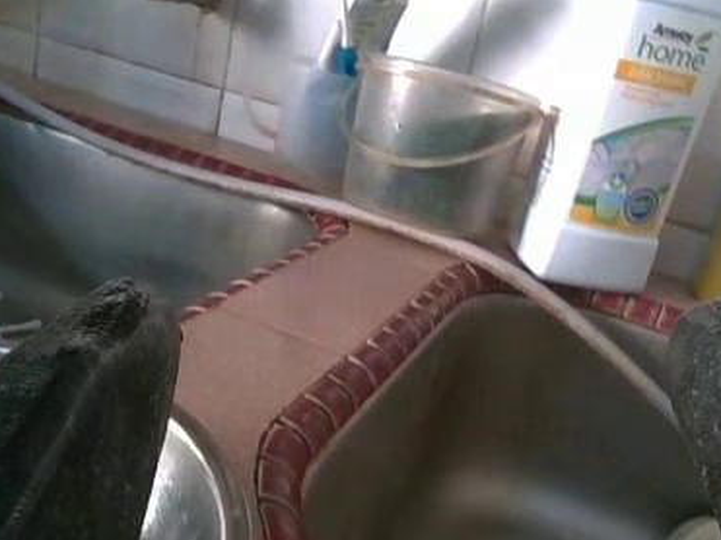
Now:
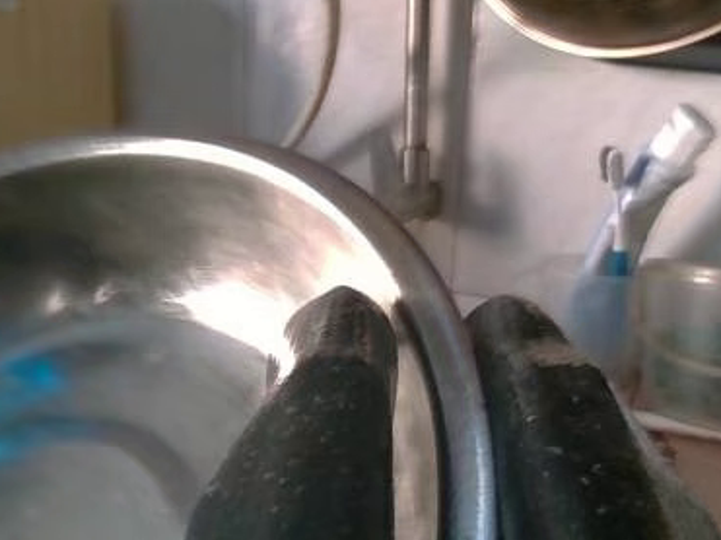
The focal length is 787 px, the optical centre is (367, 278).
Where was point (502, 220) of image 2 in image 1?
[274, 21]
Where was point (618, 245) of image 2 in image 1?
[346, 42]
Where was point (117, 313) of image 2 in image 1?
out of view
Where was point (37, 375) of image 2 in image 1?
out of view
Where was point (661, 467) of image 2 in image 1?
on the gripper
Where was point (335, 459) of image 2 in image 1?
on the gripper
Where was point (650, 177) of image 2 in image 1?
out of view
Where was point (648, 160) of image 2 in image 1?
out of view
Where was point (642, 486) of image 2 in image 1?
on the gripper
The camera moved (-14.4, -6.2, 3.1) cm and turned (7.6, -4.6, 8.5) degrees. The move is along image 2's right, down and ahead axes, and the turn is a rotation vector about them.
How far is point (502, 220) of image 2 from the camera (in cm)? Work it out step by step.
Same point in image 1: (274, 21)
Lens distortion: small
With the camera's turn undone = (274, 21) rotated by (-7.6, 4.6, -8.5) degrees = (312, 145)
Parallax in x = 312 - 502 = -190 px
Pixels from centre = 312 - 367 = -55 px
Depth = (focal length * move right - pixels from centre * move ahead) / parallax = (787 * (-14.4) - (-55) * 3.1) / (-190) = (-11332.8 - (-170.5)) / (-190) = -11162.3 / (-190) = 58.7 cm
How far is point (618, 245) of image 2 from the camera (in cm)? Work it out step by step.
Same point in image 1: (346, 42)
Lens distortion: small
With the camera's turn undone = (346, 42) rotated by (-7.6, 4.6, -8.5) degrees = (383, 153)
Parallax in x = 383 - 618 = -235 px
Pixels from centre = 383 - 367 = 16 px
Depth = (focal length * move right - pixels from centre * move ahead) / parallax = (787 * (-14.4) - 16 * 3.1) / (-235) = (-11332.8 - 49.6) / (-235) = -11382.4 / (-235) = 48.4 cm
